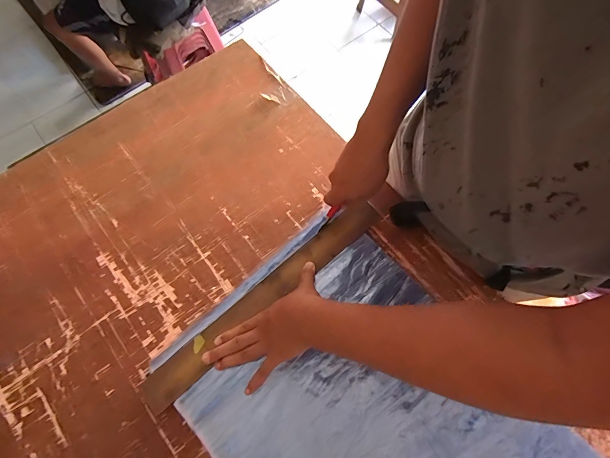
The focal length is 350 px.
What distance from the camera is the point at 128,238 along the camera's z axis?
0.580 m

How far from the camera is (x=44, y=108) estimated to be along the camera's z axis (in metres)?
1.750

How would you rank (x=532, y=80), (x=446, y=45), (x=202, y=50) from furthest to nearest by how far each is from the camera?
(x=202, y=50) → (x=446, y=45) → (x=532, y=80)

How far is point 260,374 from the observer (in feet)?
1.534

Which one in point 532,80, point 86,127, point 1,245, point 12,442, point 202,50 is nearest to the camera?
point 532,80

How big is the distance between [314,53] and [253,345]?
1.968 m

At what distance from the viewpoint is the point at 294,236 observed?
1.922 feet

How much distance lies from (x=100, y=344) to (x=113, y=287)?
0.085 metres

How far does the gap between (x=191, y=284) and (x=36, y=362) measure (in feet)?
0.800

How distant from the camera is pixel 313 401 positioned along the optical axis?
485mm

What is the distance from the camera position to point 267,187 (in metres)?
0.619

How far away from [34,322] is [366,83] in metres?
1.868

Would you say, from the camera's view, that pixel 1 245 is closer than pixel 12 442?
No

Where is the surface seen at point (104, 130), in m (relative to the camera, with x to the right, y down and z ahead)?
(-0.380, -0.186, 0.656)

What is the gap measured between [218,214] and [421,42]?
0.395 m

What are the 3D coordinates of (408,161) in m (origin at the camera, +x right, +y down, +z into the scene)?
(0.168, -0.109, 0.558)

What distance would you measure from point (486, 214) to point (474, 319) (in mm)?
130

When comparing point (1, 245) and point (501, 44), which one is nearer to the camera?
point (501, 44)

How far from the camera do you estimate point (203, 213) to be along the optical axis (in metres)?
0.598

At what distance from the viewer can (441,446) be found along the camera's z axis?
1.553ft

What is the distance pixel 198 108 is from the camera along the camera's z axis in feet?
2.214

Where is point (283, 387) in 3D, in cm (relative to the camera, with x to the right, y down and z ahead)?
(-3.0, 22.4, 49.0)
